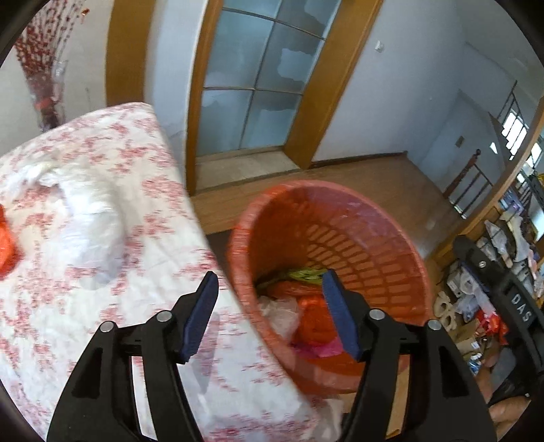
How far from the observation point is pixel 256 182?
58.10 inches

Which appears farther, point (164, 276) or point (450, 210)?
point (450, 210)

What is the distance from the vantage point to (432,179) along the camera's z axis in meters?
3.292

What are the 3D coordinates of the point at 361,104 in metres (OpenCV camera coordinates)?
(0.752, -0.977, 1.439)

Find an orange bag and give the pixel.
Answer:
(5, 244)

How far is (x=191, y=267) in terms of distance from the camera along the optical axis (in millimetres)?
163

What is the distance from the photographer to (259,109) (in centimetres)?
135.1

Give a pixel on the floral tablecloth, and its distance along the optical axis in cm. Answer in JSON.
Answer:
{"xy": [142, 163], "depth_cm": 22.5}

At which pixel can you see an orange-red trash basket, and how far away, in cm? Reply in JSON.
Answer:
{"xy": [380, 238], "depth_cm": 31.9}

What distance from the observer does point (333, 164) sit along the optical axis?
193.9cm

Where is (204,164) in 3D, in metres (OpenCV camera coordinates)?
(-0.481, -0.413, 1.425)

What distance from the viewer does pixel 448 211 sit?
247.7 centimetres

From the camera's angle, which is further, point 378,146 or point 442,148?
point 442,148

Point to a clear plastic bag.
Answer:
(91, 217)

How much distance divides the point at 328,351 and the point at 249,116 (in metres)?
1.459

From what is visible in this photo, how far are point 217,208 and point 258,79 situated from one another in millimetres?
885

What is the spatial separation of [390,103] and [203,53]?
1.899 meters

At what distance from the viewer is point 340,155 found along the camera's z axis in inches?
74.83

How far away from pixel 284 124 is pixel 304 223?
1486mm

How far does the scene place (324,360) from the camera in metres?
0.262

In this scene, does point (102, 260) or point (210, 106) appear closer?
point (102, 260)
